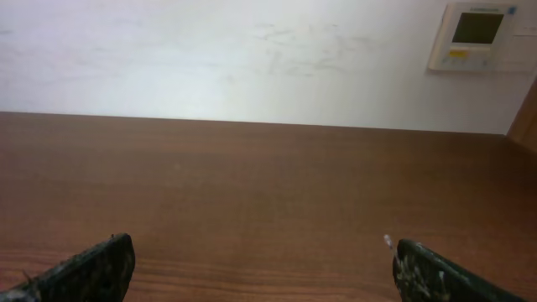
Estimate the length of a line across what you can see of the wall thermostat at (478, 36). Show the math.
True size ≈ 14.9 cm
Edge pixels: (437, 35), (509, 38)
Apparent size = sqrt((509 - 437)^2 + (38 - 35)^2) = 72 px
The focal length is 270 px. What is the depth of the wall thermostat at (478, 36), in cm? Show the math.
Distance = focal length * true size / apparent size = 270 * 14.9 / 72 = 55.9 cm
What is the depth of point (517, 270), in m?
0.300
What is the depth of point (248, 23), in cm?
53.8
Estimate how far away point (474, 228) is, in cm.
35.5
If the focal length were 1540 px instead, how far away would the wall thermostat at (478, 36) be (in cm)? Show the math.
Distance = focal length * true size / apparent size = 1540 * 14.9 / 72 = 318.7 cm
